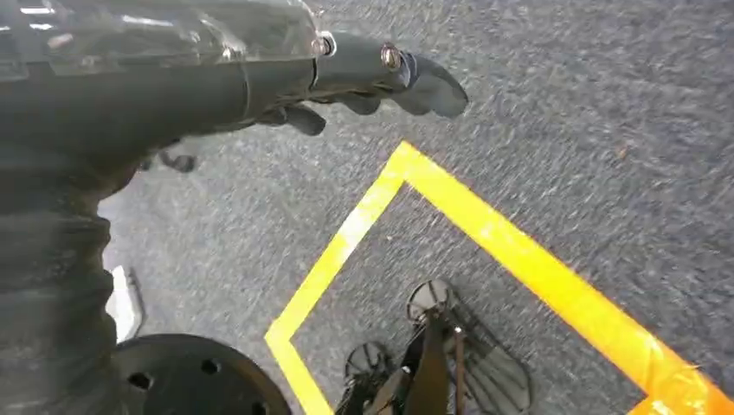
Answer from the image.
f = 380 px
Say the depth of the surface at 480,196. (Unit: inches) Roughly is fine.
18 inches

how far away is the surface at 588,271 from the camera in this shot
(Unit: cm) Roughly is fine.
39 centimeters

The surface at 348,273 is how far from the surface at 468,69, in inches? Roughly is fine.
12 inches

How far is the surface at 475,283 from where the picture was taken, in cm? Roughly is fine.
44 centimeters

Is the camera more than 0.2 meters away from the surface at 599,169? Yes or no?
yes

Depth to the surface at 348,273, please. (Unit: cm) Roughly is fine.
53 centimeters

